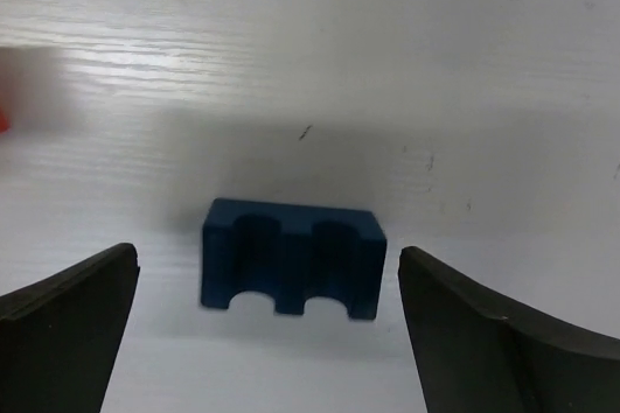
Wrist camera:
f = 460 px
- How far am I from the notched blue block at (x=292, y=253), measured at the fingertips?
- Close to 0.9 cm.
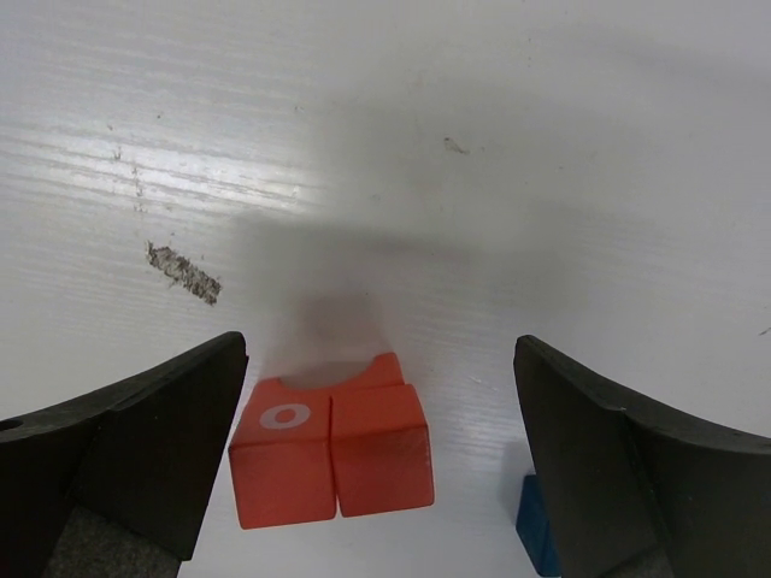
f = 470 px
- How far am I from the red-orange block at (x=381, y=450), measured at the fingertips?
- Close to 3.2 cm.
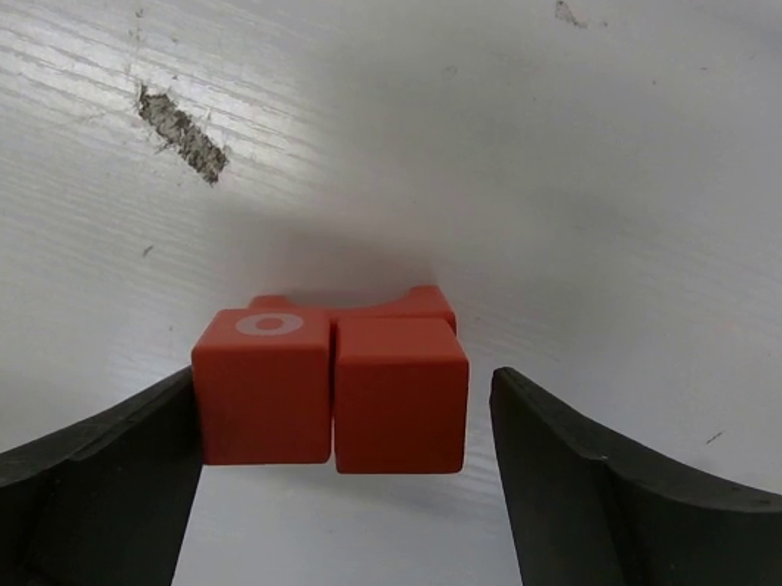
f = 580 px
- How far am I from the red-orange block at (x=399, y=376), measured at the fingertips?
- Close to 2.8 cm.
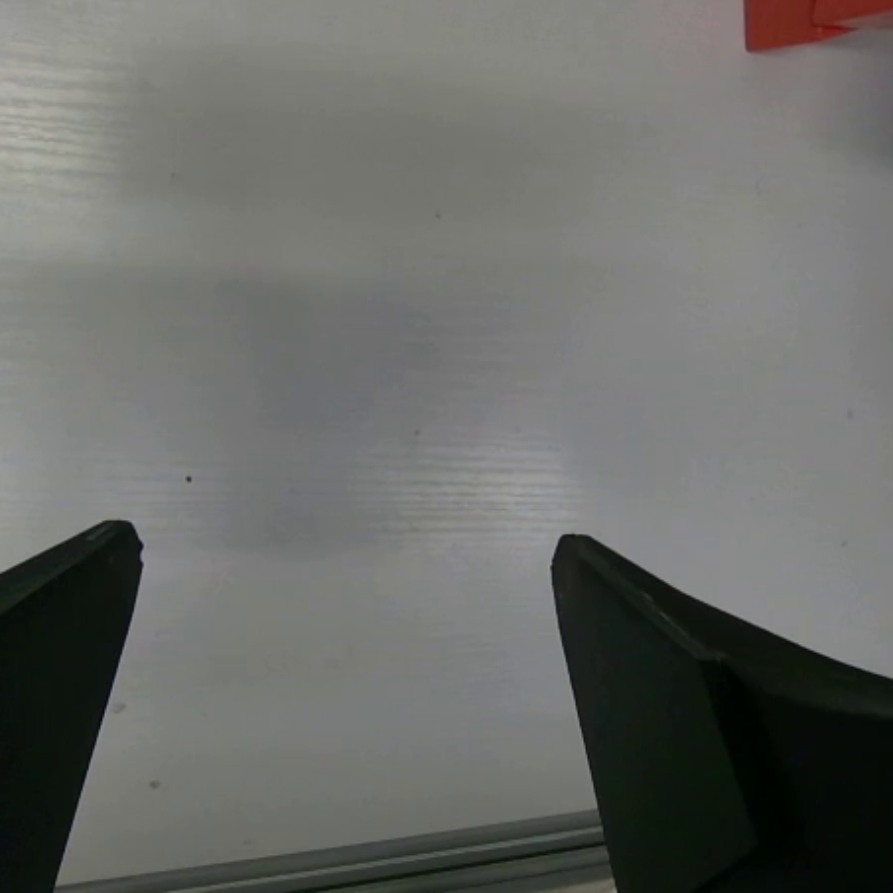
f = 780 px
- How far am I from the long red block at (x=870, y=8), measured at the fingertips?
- Close to 20.0 cm.
